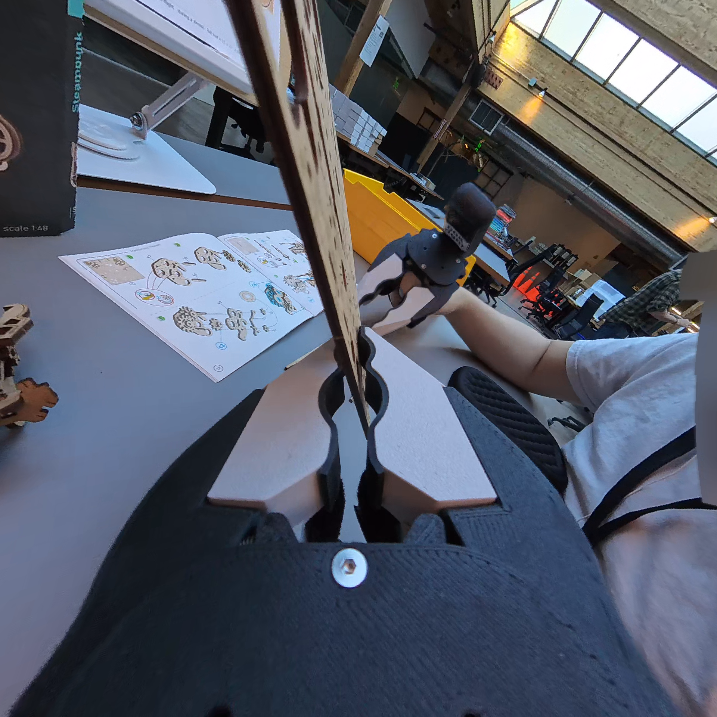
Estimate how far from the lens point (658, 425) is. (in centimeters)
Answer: The camera is 33.0 cm from point (658, 425).
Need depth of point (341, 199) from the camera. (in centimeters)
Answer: Roughly 11.7 cm from the viewpoint.
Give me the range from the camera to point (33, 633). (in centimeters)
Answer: The camera is 10.2 cm from point (33, 633).
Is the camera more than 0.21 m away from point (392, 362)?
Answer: No
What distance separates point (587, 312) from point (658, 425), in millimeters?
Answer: It's about 4144 mm.
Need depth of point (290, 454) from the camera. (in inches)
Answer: That's 2.9 in.
